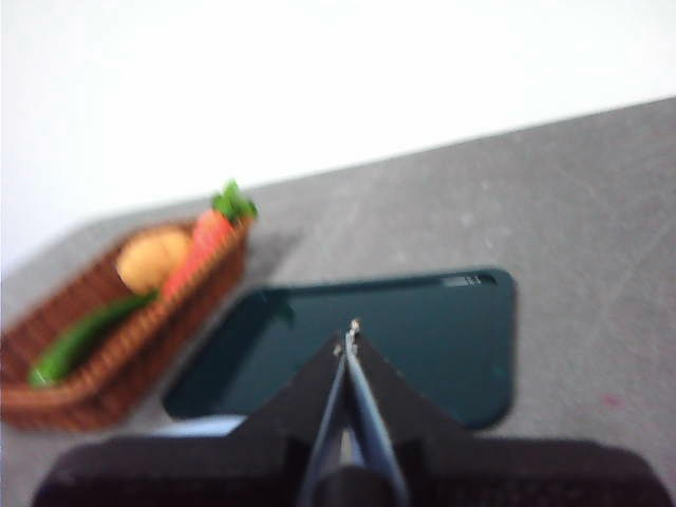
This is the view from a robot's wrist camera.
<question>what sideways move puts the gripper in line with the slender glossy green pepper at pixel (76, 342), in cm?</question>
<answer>25.0 cm left, roughly.</answer>
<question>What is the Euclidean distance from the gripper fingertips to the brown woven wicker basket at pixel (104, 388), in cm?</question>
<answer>The gap is 29.4 cm.</answer>
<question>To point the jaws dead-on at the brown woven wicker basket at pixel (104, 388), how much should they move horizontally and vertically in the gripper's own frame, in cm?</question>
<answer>Move 17.6 cm left and 14.6 cm down.</answer>
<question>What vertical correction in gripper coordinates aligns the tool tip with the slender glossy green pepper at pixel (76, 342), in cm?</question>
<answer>It's 16.7 cm down in the gripper's frame.</answer>
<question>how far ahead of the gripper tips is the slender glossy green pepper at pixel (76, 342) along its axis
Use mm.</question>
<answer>279 mm along the approach axis.</answer>
